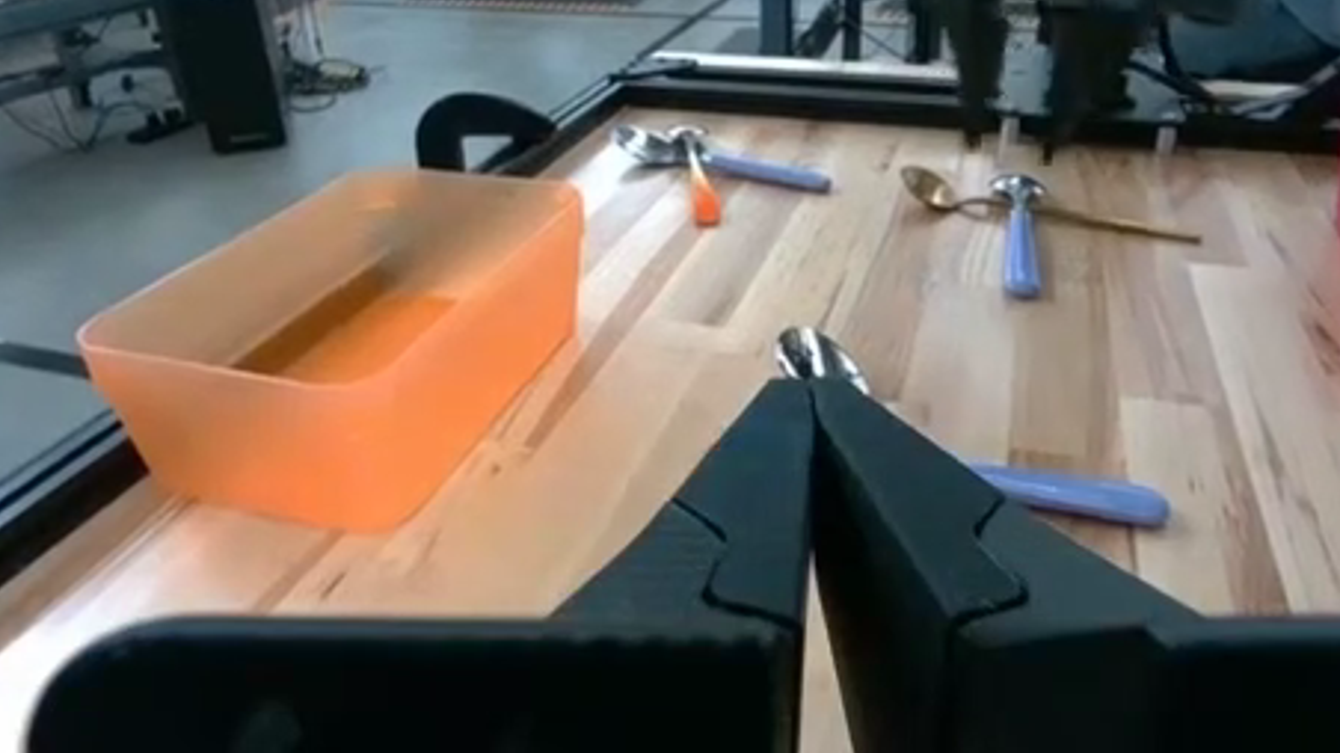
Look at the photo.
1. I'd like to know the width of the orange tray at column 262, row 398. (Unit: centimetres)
19.4
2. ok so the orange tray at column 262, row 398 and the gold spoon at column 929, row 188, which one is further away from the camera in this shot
gold spoon
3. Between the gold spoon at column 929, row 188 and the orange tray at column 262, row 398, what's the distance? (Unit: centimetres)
41.1
